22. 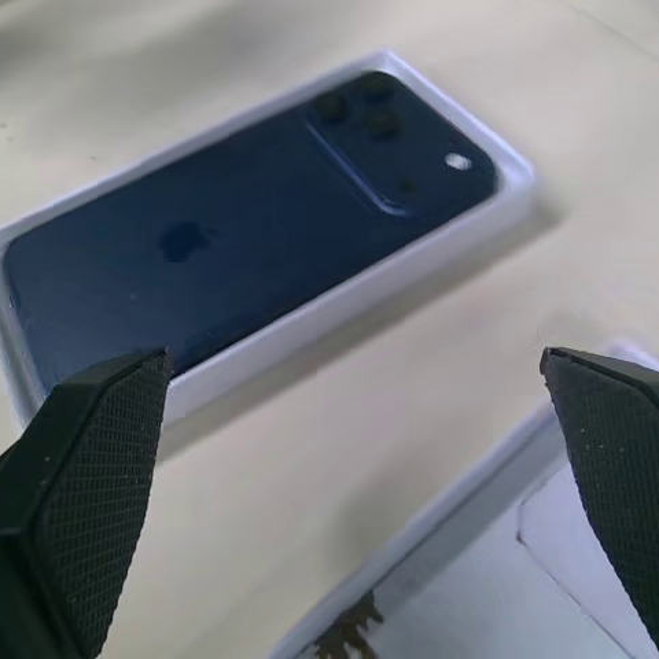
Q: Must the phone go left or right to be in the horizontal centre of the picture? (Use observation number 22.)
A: right
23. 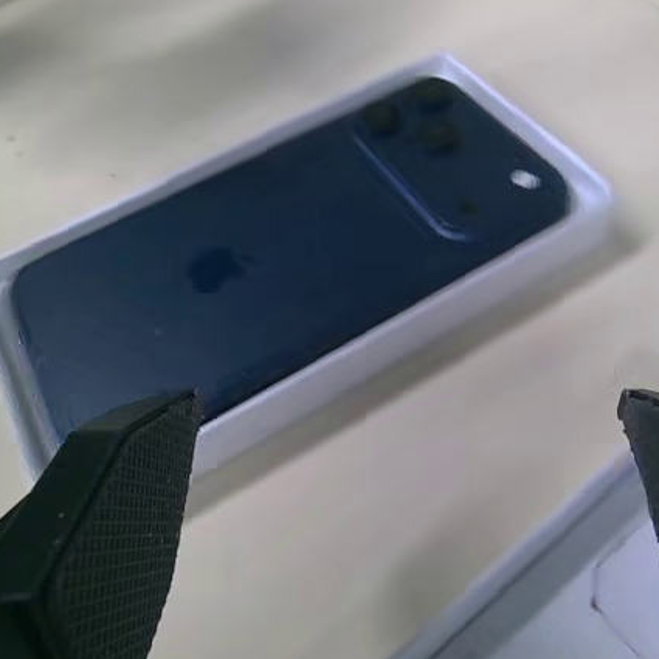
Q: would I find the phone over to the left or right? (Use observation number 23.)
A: left
